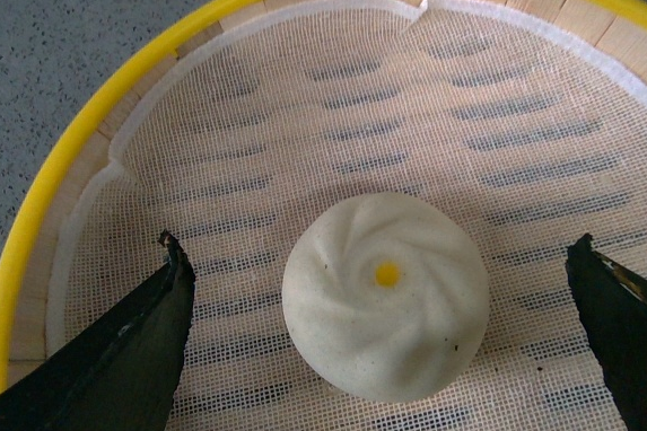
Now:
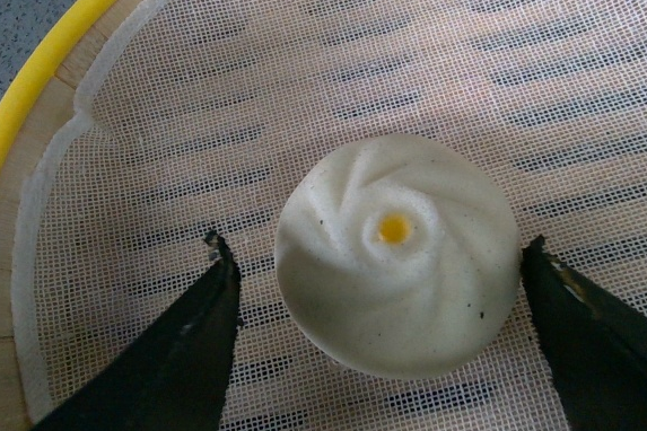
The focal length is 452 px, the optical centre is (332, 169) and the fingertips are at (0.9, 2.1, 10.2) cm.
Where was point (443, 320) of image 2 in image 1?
[425, 352]
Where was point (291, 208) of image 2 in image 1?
[299, 253]
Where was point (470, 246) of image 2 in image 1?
[448, 290]
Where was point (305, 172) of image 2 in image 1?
[307, 219]
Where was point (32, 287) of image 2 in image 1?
[63, 315]
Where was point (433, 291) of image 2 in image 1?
[417, 327]
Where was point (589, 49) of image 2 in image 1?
[549, 123]
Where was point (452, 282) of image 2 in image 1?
[432, 320]
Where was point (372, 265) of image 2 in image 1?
[369, 305]
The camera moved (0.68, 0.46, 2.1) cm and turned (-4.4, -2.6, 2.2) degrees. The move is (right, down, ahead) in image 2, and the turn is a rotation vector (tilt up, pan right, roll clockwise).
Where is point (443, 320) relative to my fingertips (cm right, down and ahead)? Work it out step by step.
Same point in image 1: (425, 352)
Lens distortion: small, but the point shifts too little to triangulate reliably
Estimated depth ≈ 8.5 cm
Right of the camera = (x - centre x) · depth / focal length = (443 - 332) · 8.5 / 452 = 2.1 cm
Down from the camera = (y - centre y) · depth / focal length = (320 - 169) · 8.5 / 452 = 2.8 cm
Offset = (right, down, depth) - fingertips = (2.1, 2.8, 8.5) - (0.9, 2.1, 10.2) = (1.2, 0.7, -1.7) cm
Between the fingers? yes
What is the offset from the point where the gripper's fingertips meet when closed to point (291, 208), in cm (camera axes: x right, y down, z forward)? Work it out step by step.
Same point in image 1: (299, 253)
Lens distortion: small
Without the rotation = (299, 253) rotated by (4.4, 2.6, -2.2) degrees = (322, 218)
Parallax in x = 322 - 291 = 31 px
Pixels from centre = 322 - 332 = -10 px
Depth = (focal length · move right - pixels from centre · move ahead) / parallax = (452 · 0.68 - (-10) · 2.1) / 31 = (307.36 - (-21)) / 31 = 328.36 / 31 = 10.6 cm
Right of the camera = (x - centre x) · depth / focal length = (291 - 332) · 10.6 / 452 = -1.0 cm
Down from the camera = (y - centre y) · depth / focal length = (208 - 169) · 10.6 / 452 = 0.9 cm
Offset = (right, down, depth) - fingertips = (-1.0, 0.9, 10.6) - (0.9, 2.1, 10.2) = (-1.9, -1.2, 0.4) cm
Between the fingers? maybe
